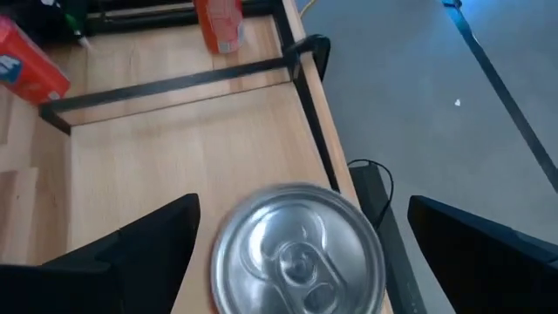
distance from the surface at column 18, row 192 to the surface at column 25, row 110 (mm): 126
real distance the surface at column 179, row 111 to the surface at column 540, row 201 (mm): 1646
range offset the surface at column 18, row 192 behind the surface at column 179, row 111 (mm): 112
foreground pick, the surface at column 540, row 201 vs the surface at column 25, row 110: surface at column 25, row 110
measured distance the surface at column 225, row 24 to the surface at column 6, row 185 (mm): 357
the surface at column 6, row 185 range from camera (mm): 360
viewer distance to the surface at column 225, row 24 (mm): 401
